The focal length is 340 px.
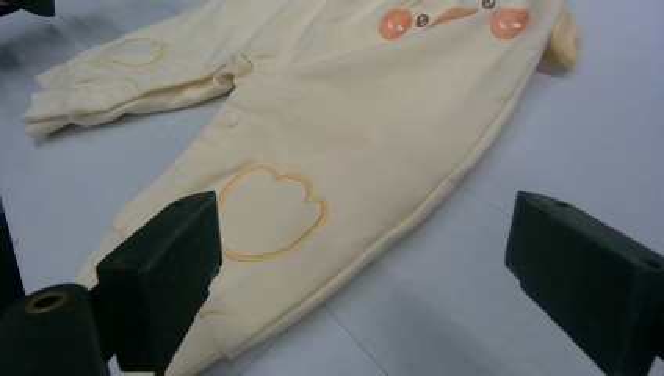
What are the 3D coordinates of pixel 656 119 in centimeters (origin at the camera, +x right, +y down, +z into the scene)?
(18.0, -3.7, 18.7)

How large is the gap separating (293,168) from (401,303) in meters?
0.097

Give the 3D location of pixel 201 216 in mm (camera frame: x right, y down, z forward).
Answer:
(-32, 7, 83)

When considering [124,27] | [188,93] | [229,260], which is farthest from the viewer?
[124,27]

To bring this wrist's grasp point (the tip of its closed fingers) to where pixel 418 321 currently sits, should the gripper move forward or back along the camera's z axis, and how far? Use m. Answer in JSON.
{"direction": "forward", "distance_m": 0.031}

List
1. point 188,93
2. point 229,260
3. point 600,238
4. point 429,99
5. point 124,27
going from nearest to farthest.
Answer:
point 600,238 → point 229,260 → point 429,99 → point 188,93 → point 124,27

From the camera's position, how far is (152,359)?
0.064 metres

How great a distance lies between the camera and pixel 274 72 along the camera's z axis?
0.239 metres

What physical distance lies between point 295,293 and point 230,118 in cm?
11.7

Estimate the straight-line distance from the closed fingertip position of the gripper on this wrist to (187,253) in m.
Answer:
0.056

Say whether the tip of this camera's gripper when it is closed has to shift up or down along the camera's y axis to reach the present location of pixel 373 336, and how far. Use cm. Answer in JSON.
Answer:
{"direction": "down", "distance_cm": 5.6}

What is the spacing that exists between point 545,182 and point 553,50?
0.351 ft

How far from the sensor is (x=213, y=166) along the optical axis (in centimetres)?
19.8

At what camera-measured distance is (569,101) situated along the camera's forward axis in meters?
0.205

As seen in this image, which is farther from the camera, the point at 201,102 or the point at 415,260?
the point at 201,102

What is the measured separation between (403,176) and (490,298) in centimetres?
7.5

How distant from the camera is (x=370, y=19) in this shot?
0.896 ft

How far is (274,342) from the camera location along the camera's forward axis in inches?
5.84

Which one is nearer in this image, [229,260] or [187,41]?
[229,260]

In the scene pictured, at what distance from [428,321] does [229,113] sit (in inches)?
6.49

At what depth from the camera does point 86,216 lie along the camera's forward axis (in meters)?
0.207

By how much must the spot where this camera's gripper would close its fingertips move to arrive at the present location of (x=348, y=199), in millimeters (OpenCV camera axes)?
(0, 0, 74)

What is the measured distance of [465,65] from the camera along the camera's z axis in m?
0.222

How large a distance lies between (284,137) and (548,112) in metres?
0.160

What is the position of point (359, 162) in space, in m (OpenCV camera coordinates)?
(0.016, -0.015, 0.199)

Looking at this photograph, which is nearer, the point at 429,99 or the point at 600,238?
the point at 600,238

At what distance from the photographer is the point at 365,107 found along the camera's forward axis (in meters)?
0.216
